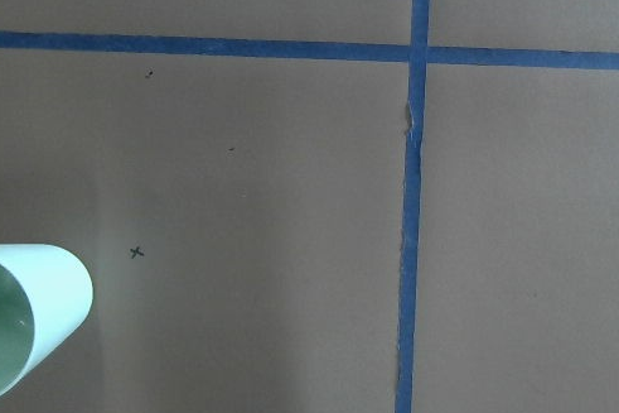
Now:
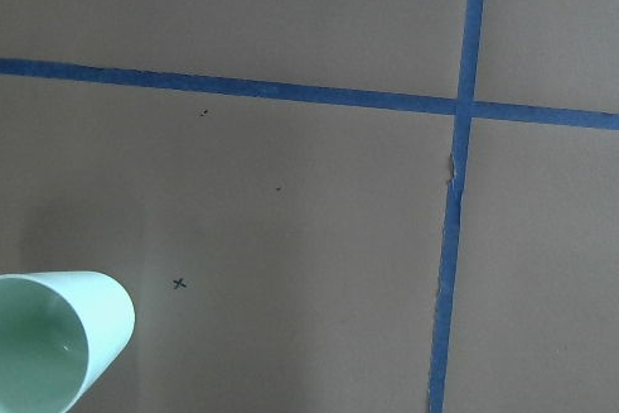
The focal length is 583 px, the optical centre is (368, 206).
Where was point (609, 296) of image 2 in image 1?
[577, 239]
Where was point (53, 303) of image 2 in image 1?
[7, 277]
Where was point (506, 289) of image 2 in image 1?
[471, 239]
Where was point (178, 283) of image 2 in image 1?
[135, 252]
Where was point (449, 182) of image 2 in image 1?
[407, 132]
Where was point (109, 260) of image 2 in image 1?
[61, 231]
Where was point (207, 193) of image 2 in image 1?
[158, 158]
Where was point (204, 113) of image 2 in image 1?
[149, 74]
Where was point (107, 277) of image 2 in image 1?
[60, 248]
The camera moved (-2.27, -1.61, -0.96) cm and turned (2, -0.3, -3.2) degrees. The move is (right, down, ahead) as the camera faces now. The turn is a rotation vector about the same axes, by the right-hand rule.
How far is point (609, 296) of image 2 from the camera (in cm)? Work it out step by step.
In image 1: (577, 239)
Lens distortion: small
Without the rotation = (577, 239) rotated by (-2, 0.3, 3.2) degrees = (578, 271)
Parallax in x = 578 - 609 = -31 px
Pixels from centre = 578 - 368 = 210 px
Depth = (focal length · move right - pixels from centre · move ahead) / parallax = (583 · (-2.27) - 210 · (-0.96)) / (-31) = (-1323.41 - (-201.6)) / (-31) = -1121.81 / (-31) = 36.2 cm
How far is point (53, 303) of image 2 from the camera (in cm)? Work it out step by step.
In image 1: (7, 277)
Lens distortion: small
Without the rotation = (7, 277) rotated by (-2, 0.3, 3.2) degrees = (6, 277)
Parallax in x = 6 - 53 = -47 px
Pixels from centre = 6 - 368 = -362 px
Depth = (focal length · move right - pixels from centre · move ahead) / parallax = (583 · (-2.27) - (-362) · (-0.96)) / (-47) = (-1323.41 - 347.52) / (-47) = -1670.93 / (-47) = 35.6 cm
